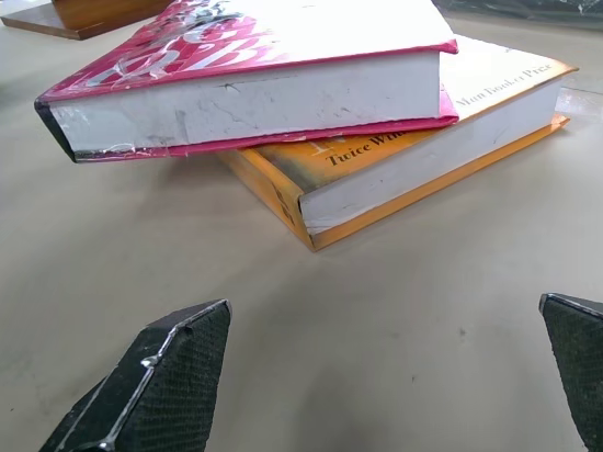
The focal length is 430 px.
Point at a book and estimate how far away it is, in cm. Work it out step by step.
Pixel: (225, 74)
Edge pixels: (53, 85), (439, 61)
Apparent size = sqrt((439 - 53)^2 + (85 - 61)^2) = 387 px
True size ≈ 15.8 cm
Distance from the camera = focal length * true size / apparent size = 430 * 15.8 / 387 = 17.6 cm
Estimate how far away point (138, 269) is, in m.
0.170
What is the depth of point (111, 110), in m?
0.173
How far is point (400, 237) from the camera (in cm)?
16.5
